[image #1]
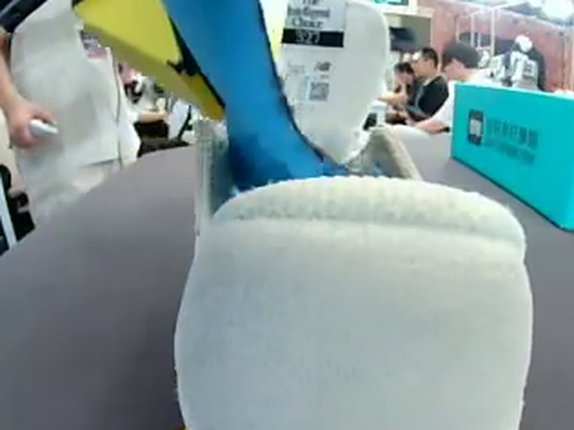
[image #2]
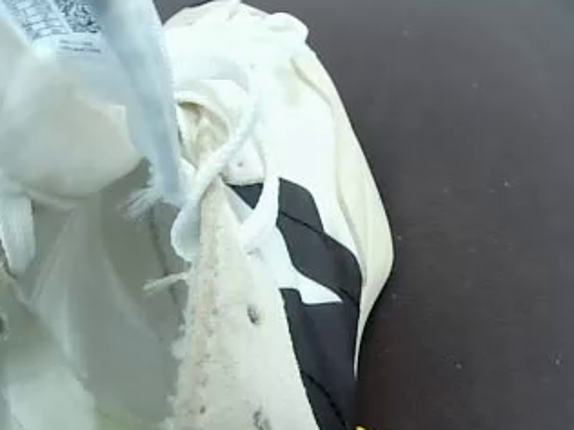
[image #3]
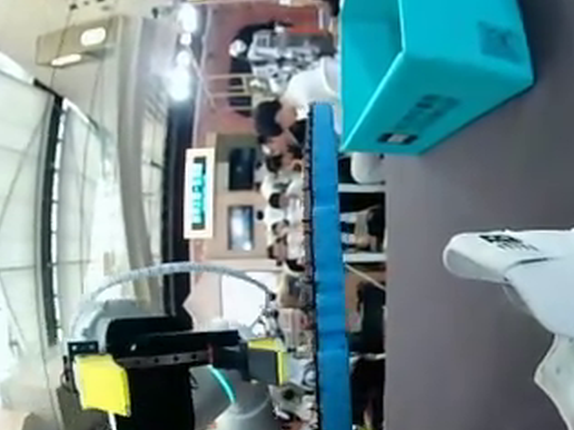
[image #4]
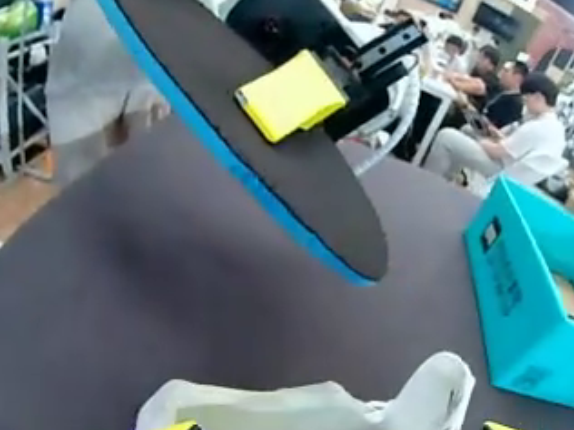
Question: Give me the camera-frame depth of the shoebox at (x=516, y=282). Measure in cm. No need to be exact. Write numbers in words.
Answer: forty-three centimetres

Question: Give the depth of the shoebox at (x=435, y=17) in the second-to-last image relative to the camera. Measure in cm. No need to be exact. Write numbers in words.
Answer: thirty-one centimetres

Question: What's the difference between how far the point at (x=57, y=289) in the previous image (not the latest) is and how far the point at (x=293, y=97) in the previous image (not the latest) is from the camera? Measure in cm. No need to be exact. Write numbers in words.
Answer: three hundred thirty-three centimetres

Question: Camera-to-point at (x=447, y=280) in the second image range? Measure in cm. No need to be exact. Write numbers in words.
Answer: fourteen centimetres

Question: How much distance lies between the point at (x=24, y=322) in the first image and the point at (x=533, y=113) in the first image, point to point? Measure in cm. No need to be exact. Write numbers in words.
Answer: fifty-five centimetres

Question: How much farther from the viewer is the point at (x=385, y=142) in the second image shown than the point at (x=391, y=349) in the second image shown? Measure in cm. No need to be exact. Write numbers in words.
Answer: four centimetres

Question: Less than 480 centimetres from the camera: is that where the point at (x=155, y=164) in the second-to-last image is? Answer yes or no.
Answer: no

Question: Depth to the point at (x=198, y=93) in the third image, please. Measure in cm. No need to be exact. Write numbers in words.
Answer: six hundred eighty-seven centimetres

